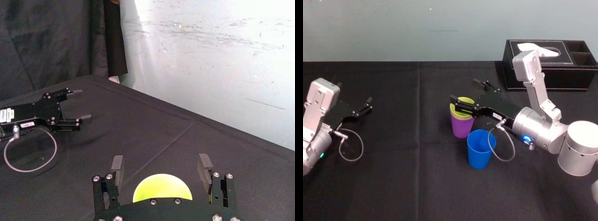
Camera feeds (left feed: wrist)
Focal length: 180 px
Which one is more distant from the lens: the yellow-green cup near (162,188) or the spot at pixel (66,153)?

I think the spot at pixel (66,153).

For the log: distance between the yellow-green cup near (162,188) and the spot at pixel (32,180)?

Straight line: 0.267 meters.

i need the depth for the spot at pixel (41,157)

I'd say 0.389 meters.

